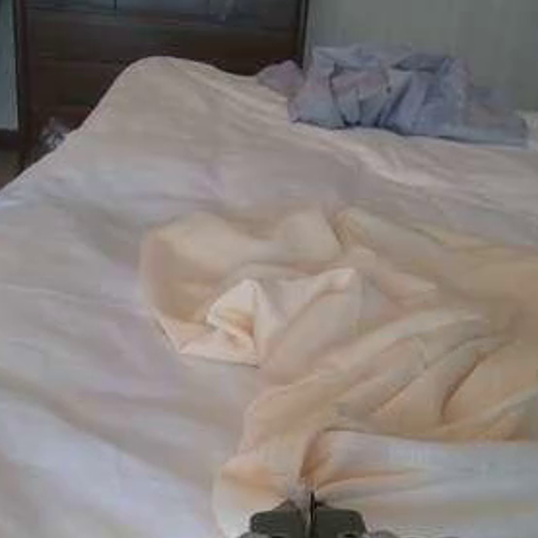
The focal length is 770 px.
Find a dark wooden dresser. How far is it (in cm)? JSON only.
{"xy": [94, 12], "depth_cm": 295.9}
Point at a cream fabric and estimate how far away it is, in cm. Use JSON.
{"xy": [525, 401], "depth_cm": 35.6}
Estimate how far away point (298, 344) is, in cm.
39.2
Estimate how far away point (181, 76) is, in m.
1.50
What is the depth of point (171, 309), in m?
0.46
